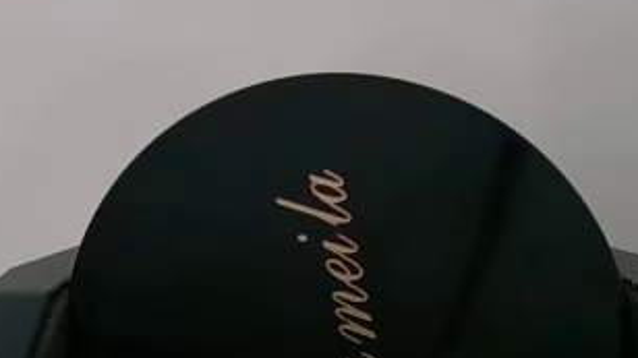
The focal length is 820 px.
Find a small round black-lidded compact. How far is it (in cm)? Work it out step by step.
Location: (349, 301)
Edge pixels: (71, 345), (620, 345)
Size in pixels = 620 - 71 = 549 px
Actual size ~ 4.9 cm
Depth = focal length * actual size / size in pixels = 820 * 4.9 / 549 = 7.3 cm
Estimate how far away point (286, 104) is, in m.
0.083
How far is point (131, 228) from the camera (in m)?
0.077
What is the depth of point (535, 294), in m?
0.074
